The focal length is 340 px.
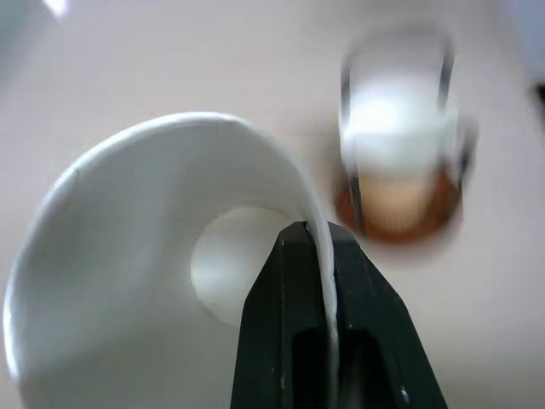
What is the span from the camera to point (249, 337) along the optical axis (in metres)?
0.057

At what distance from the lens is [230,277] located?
0.406ft

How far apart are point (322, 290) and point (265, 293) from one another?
0.011 meters

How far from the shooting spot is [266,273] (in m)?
0.067

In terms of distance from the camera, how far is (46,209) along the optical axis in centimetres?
6.9

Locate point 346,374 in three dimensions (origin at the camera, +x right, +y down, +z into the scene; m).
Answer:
(0.013, 0.030, 0.059)

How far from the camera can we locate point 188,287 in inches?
5.00

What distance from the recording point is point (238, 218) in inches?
4.98

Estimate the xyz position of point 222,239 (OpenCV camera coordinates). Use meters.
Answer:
(-0.019, 0.013, 0.128)

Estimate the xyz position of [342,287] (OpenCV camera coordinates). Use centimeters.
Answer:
(1.3, 1.5, 6.1)

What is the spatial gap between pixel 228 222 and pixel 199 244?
14mm

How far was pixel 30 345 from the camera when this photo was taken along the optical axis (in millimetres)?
70

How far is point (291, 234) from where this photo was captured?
74 millimetres

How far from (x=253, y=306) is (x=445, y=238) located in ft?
0.819

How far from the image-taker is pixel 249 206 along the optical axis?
12.6cm
